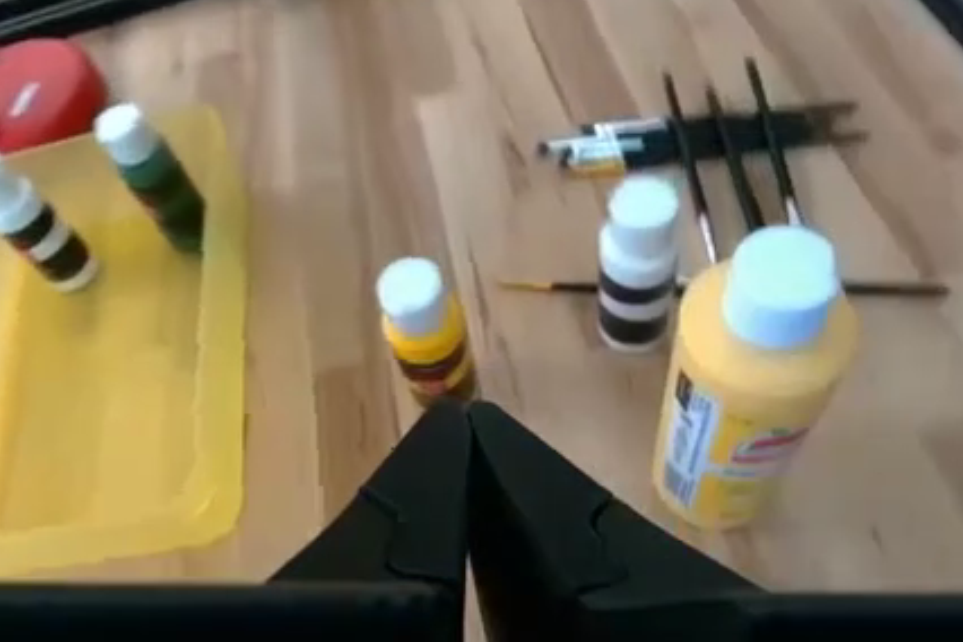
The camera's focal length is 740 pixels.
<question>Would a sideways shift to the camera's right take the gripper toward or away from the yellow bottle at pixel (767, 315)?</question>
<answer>Toward.</answer>
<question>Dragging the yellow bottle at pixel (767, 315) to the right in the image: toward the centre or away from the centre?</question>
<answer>Away from the centre.</answer>
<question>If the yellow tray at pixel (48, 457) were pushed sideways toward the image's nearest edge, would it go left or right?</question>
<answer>Left.</answer>
